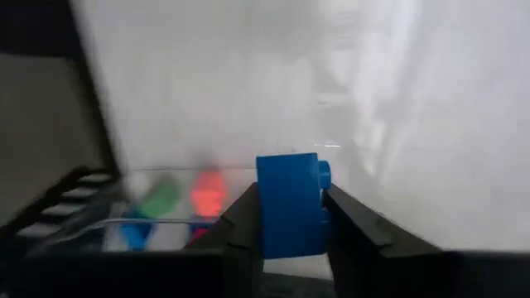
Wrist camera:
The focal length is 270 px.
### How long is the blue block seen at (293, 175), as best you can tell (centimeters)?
It's 3.0 cm long.

